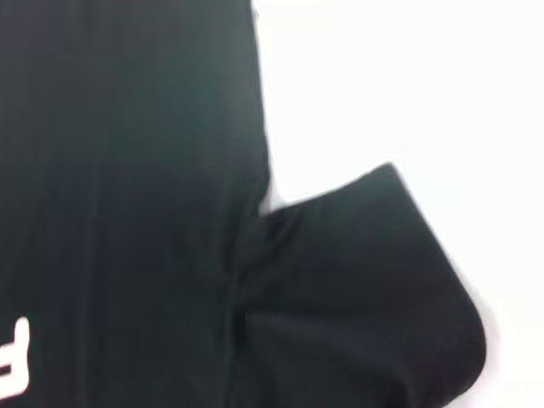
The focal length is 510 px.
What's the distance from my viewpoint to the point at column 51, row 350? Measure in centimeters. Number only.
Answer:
32.8
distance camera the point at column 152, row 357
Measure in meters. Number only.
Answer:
0.297
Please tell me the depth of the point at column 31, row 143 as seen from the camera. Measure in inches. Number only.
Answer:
15.7
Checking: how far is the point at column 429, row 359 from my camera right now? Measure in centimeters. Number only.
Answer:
25.6
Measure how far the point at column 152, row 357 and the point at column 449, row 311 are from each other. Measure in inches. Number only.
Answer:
6.5
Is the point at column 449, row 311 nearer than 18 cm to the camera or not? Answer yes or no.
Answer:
no
